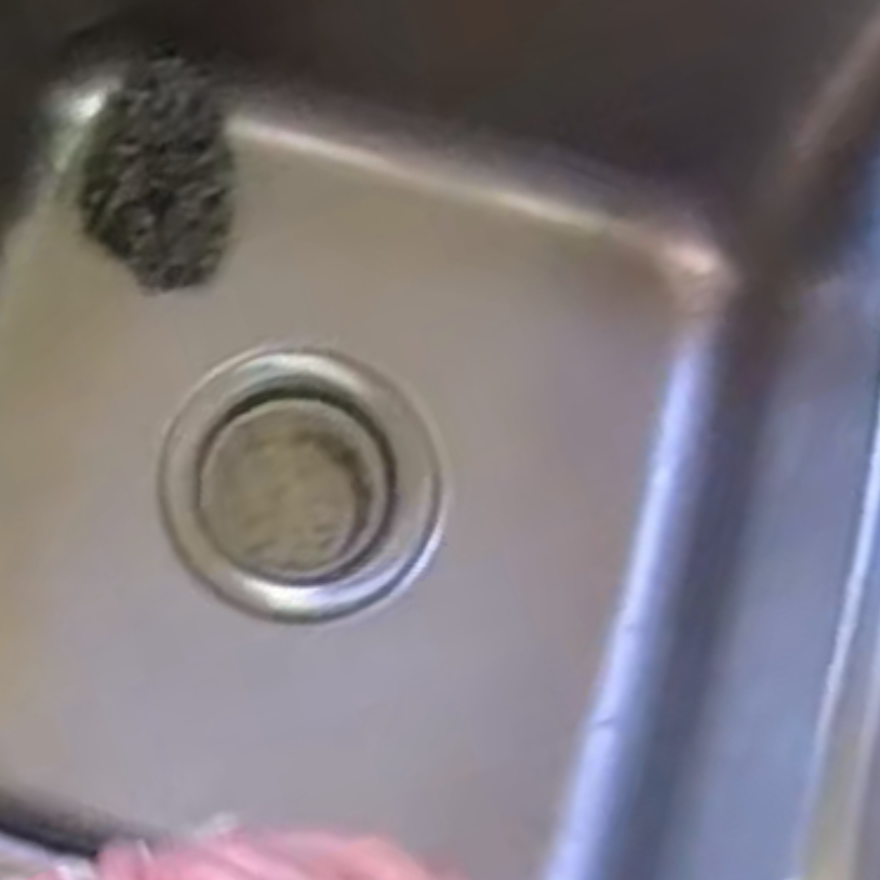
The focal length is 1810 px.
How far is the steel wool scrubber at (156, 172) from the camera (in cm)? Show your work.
Edge pixels: (157, 55), (157, 291)
True size ≈ 9.9 cm
Apparent size = 291 − 55 = 236 px
Distance = focal length × true size ÷ apparent size = 1810 × 9.9 ÷ 236 = 75.9 cm
